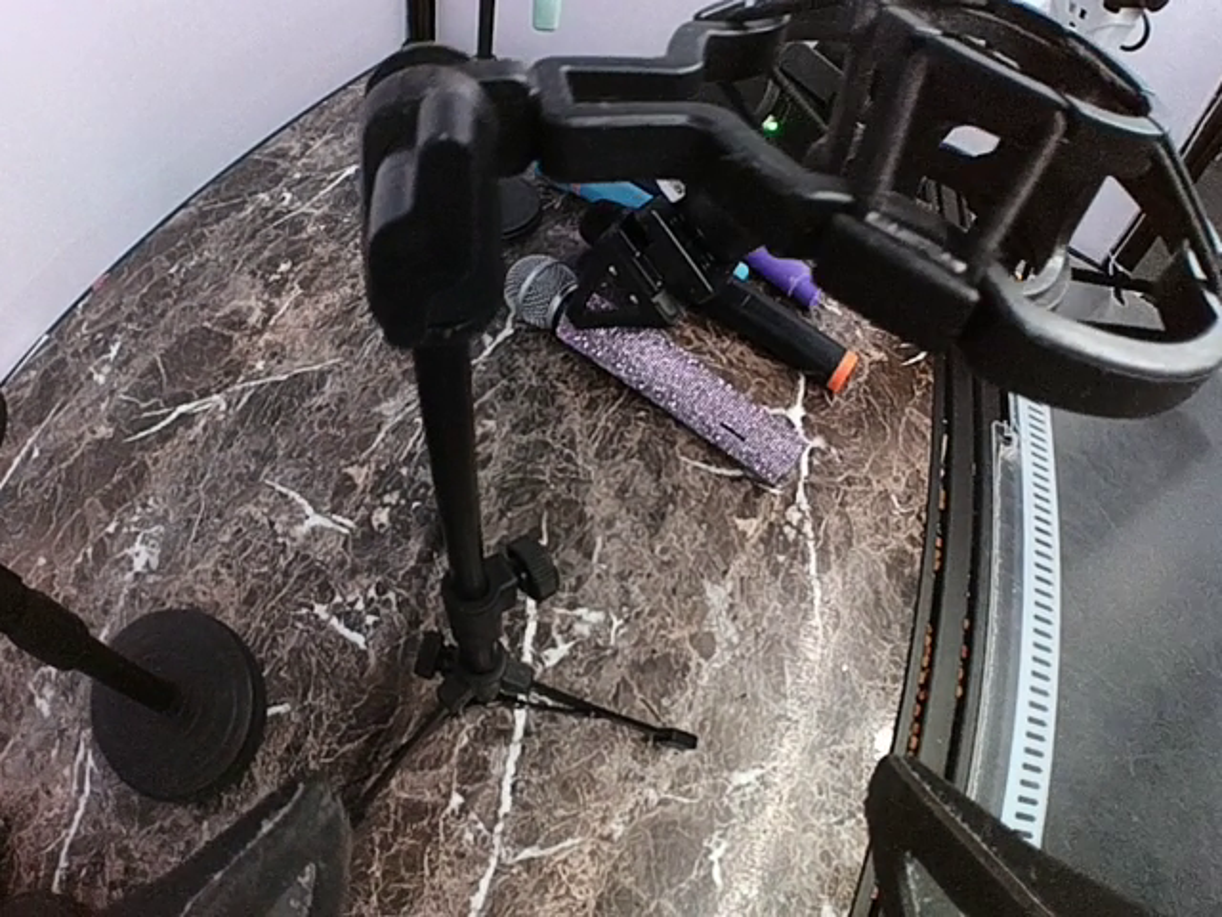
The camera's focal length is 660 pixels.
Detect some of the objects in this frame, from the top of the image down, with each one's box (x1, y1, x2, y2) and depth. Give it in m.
black round base stand: [498, 176, 542, 241]; 0.534 m
black microphone: [699, 279, 859, 394]; 0.468 m
black round base stand: [92, 609, 267, 802]; 0.276 m

